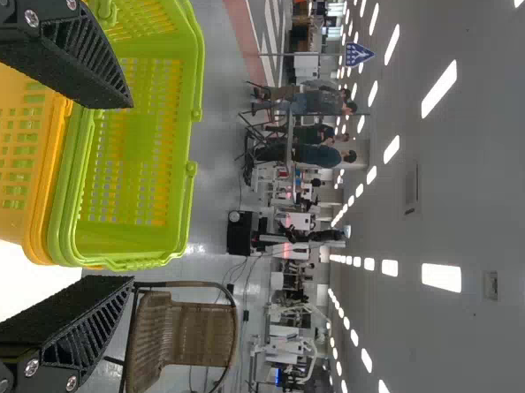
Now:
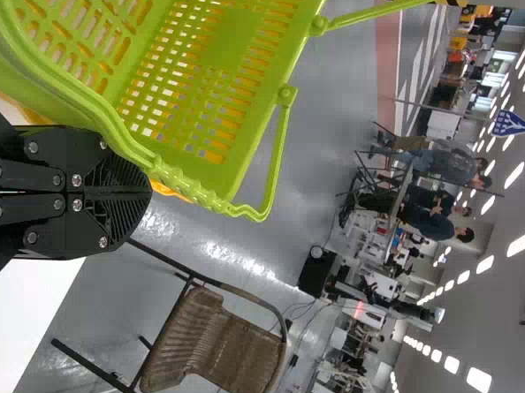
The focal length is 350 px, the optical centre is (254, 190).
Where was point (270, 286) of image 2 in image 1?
[203, 263]
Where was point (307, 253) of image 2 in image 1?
[226, 221]
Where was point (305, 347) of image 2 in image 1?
[251, 300]
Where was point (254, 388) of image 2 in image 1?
[222, 353]
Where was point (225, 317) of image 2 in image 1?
[178, 308]
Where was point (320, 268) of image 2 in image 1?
[242, 230]
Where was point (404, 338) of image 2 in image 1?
[330, 257]
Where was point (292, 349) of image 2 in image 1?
[242, 306]
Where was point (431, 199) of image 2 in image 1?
[315, 135]
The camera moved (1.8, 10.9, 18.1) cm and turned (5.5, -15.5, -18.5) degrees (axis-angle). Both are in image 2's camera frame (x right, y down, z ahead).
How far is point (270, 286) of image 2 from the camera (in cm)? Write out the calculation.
In image 1: (203, 263)
Lens distortion: small
Corrected for the turn = (203, 263) rotated by (-5.5, 15.5, 18.5) degrees = (270, 292)
Shift in y = 292 - 286 = 6 px, too small to triangulate
Estimated depth ~ 344.2 cm
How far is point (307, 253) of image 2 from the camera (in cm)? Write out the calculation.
In image 1: (226, 221)
Lens distortion: small
Corrected for the turn = (226, 221) rotated by (-5.5, 15.5, 18.5) degrees = (306, 260)
Shift in y = 260 - 253 = 7 px, too small to triangulate
Estimated depth ~ 426.7 cm
